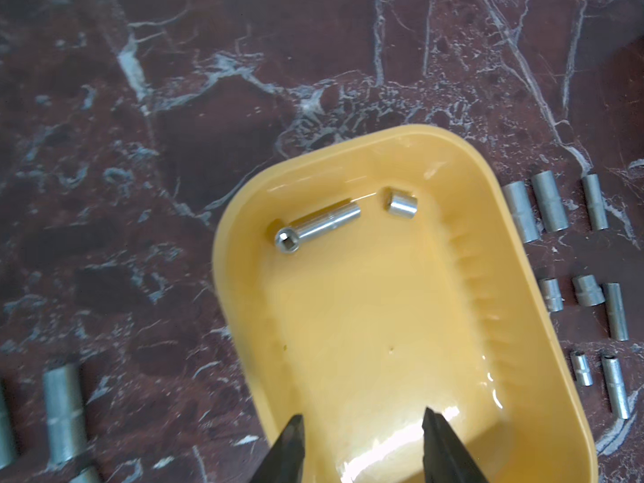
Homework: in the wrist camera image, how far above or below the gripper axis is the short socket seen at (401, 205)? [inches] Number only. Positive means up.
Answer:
+0.8
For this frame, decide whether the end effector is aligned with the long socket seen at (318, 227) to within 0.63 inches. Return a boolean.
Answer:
False
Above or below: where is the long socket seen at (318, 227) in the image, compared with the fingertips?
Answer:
Above
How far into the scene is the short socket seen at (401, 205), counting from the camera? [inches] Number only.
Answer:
8.6
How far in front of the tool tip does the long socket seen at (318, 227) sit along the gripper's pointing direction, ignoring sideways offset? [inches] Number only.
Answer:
5.2
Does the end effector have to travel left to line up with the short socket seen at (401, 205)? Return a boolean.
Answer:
False
